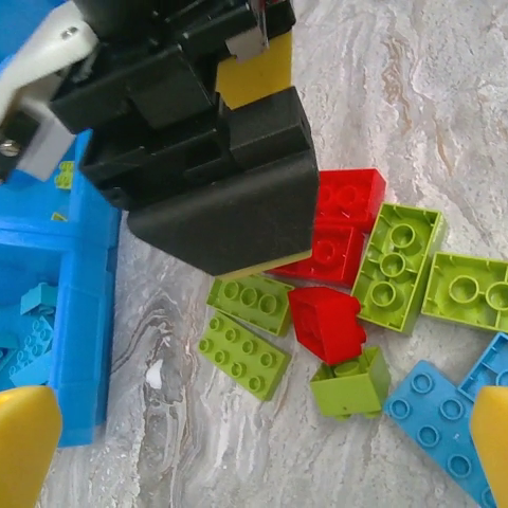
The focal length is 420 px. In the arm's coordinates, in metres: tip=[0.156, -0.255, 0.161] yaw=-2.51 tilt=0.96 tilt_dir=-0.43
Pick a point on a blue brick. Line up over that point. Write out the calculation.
Blue brick: pixel (443, 429)
Spot straight below the gripper: (422, 407)
Error right in the image ≈ 0.009 m
Error up in the image ≈ -0.009 m
Image right, in the arm's axes = (cos(yaw), sin(yaw)) = (cos(-2.51), sin(-2.51)) = (-0.807, -0.590)
Image up, in the arm's axes = (-sin(yaw), cos(yaw)) = (0.590, -0.807)
Move = error right × image right + error up × image up = 0.009 × (-0.807, -0.590) + (-0.009) × (0.590, -0.807) = (-0.013, 0.002) m
Goal = tip + move = (0.156, -0.255) + (-0.013, 0.002) = (0.143, -0.253) m
Distance to move = √((-0.013)² + 0.002²) = 0.013 m
Lined up before moving (within 0.02 m)? 0.013 < 0.02, so yes
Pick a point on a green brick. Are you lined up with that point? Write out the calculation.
Green brick: pixel (243, 355)
Spot straight below the gripper: (422, 407)
Error right in the image ≈ -0.108 m
Error up in the image ≈ 0.032 m
Image right, in the arm's axes = (cos(yaw), sin(yaw)) = (cos(-2.51), sin(-2.51)) = (-0.807, -0.590)
Image up, in the arm's axes = (-sin(yaw), cos(yaw)) = (0.590, -0.807)
Move = error right × image right + error up × image up = -0.108 × (-0.807, -0.590) + 0.032 × (0.590, -0.807) = (0.106, 0.038) m
Goal = tip + move = (0.156, -0.255) + (0.106, 0.038) = (0.262, -0.217) m
Distance to move = √(0.106² + 0.038²) = 0.113 m
Lined up (within 0.02 m)? 0.113 ≥ 0.02, so no
